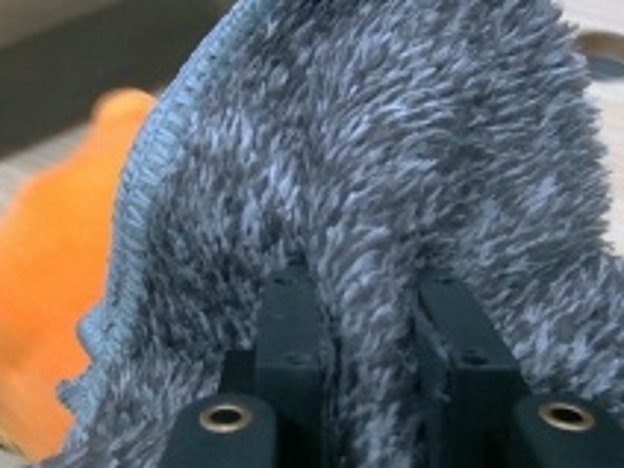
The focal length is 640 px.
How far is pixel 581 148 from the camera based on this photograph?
138 mm

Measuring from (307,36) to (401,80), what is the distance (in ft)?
0.069

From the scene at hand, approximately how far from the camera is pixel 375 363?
0.303 ft

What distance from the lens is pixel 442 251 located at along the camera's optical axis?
115 millimetres

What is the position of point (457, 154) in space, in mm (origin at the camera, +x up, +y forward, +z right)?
(15, 123, 28)

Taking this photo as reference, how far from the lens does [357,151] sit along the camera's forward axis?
0.385 ft

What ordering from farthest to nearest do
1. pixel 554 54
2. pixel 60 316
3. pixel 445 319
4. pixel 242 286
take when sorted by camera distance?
pixel 60 316 → pixel 554 54 → pixel 242 286 → pixel 445 319

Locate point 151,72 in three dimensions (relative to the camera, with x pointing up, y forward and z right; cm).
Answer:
(9.7, 38.9, -9.6)

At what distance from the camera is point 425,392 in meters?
0.087

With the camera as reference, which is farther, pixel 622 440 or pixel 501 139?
pixel 501 139

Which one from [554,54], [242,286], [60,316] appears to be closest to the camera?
[242,286]

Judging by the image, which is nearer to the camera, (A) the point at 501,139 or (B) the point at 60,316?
(A) the point at 501,139

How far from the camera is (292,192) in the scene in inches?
4.60

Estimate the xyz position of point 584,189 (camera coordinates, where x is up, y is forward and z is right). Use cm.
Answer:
(0.9, 13.5, 5.7)

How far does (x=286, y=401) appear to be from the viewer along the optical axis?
0.075 m

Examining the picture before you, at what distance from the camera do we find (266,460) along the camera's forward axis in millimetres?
62

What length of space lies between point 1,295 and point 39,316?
14 mm

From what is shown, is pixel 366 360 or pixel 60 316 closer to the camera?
pixel 366 360

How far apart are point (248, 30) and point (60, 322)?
102 millimetres

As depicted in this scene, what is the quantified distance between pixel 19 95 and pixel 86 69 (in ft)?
0.130

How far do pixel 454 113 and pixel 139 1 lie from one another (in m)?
0.279

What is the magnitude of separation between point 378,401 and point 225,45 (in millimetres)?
72

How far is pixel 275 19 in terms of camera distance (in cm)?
12.6
